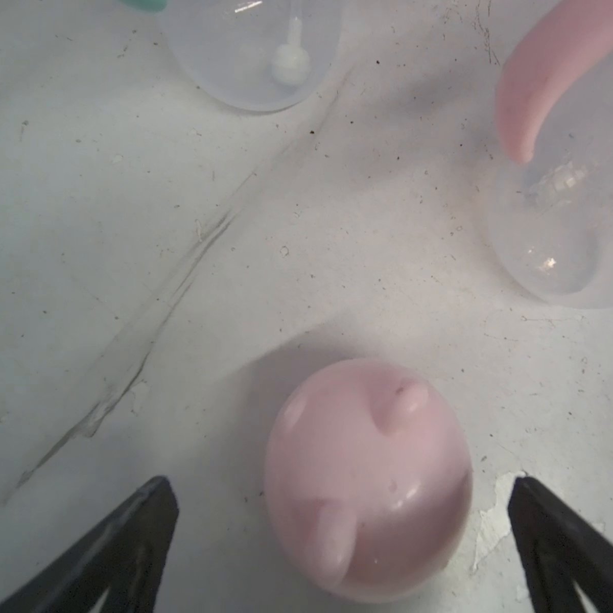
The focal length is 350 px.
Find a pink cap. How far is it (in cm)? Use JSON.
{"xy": [366, 476], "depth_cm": 8.5}
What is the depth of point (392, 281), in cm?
15.3
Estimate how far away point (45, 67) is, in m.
0.161
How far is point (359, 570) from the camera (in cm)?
8.3
